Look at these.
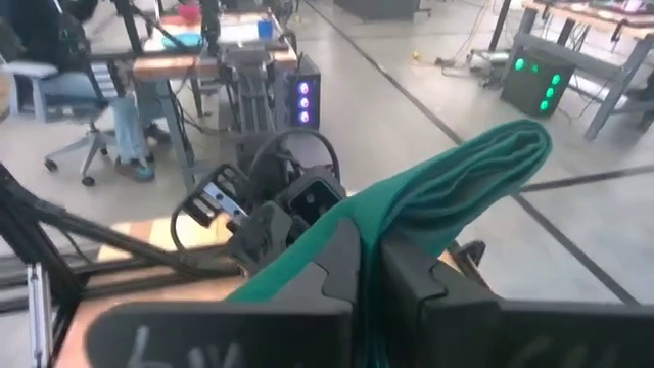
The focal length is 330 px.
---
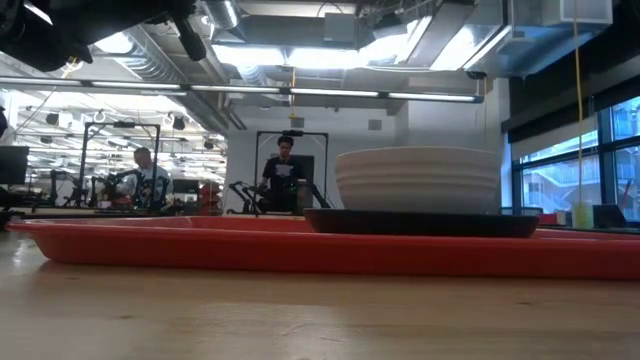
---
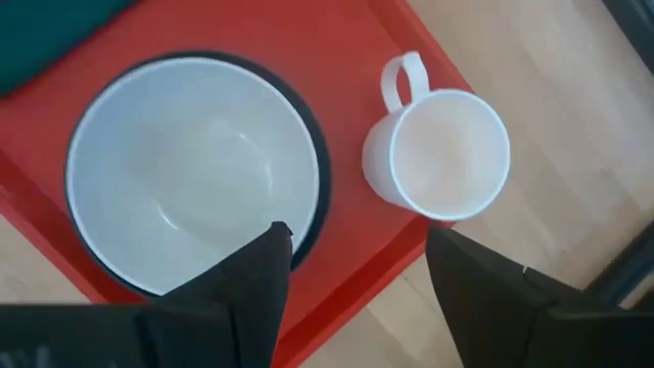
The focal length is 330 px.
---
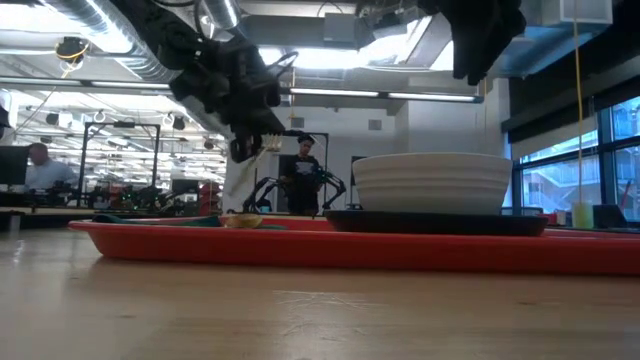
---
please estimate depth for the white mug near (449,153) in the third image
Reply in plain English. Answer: 0.249 m from the camera.
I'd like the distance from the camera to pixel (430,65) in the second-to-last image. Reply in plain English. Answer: I'd say 0.304 m.
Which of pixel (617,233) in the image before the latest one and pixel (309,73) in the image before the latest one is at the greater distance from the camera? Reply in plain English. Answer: Pixel (617,233) in the image before the latest one is deeper.
